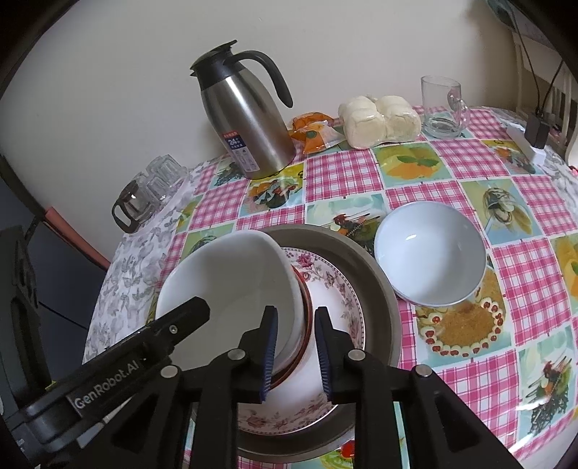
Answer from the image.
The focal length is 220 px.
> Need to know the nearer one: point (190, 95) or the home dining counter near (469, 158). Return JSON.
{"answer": "home dining counter near (469, 158)"}
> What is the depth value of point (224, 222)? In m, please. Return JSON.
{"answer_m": 0.389}
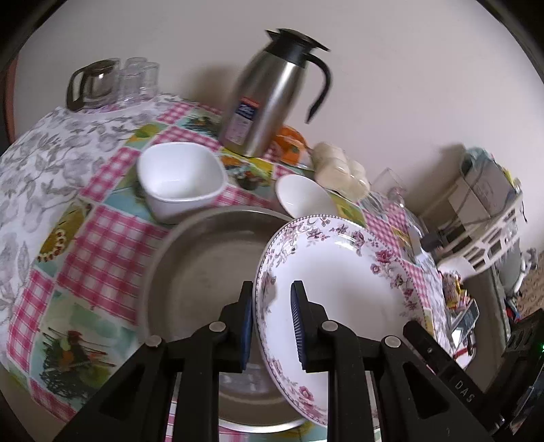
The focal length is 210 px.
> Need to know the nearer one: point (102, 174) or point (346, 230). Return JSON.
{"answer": "point (346, 230)"}
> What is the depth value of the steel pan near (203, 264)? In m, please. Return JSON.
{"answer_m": 0.197}
